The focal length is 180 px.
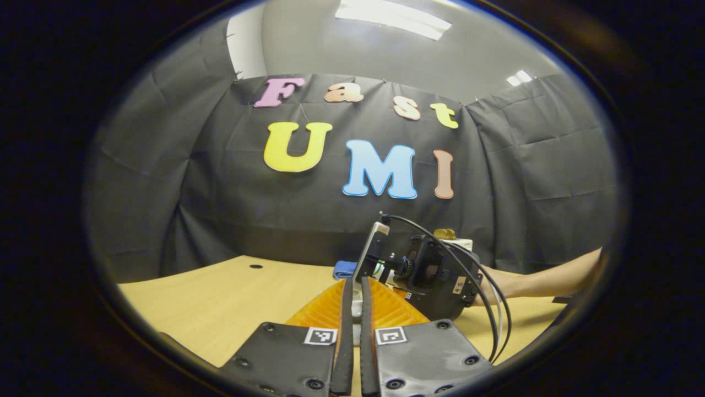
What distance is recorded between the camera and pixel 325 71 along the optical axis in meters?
1.054

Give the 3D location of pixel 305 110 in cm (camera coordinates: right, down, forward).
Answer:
(-29.1, -65.2, 90.7)

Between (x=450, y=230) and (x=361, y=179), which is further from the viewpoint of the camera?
(x=361, y=179)

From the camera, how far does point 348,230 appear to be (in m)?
0.811

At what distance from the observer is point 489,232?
0.849 meters

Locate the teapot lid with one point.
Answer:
(357, 310)

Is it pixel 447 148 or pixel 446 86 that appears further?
pixel 446 86

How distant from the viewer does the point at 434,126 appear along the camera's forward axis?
0.987 metres

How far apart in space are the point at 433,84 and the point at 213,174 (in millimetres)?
1892

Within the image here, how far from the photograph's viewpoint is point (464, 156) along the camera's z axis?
96.9 centimetres

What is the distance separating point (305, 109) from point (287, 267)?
1.007 meters

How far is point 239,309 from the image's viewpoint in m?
0.276

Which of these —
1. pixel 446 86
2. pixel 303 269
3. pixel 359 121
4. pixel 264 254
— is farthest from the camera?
pixel 446 86

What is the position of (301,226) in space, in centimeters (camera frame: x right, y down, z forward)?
(-24.4, 11.9, 78.6)

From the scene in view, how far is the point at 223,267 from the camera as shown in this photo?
0.531m

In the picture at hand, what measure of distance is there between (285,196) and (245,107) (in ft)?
2.620

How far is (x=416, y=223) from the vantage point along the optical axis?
2.810ft

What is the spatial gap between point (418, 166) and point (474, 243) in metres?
0.635

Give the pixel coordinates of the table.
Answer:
[220,298]
